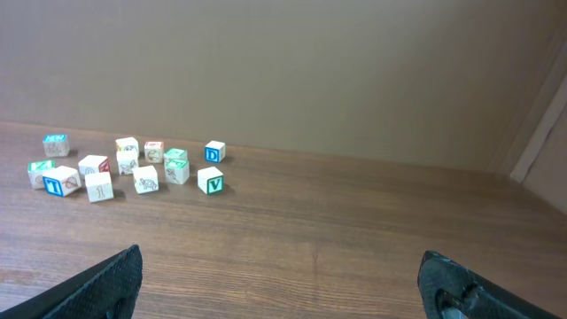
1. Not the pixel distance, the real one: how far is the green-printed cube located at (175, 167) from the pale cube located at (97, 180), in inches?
4.2 inches
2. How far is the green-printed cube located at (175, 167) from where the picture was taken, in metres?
0.452 metres
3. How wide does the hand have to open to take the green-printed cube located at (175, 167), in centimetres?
3.7 centimetres
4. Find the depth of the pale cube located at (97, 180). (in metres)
0.398 metres
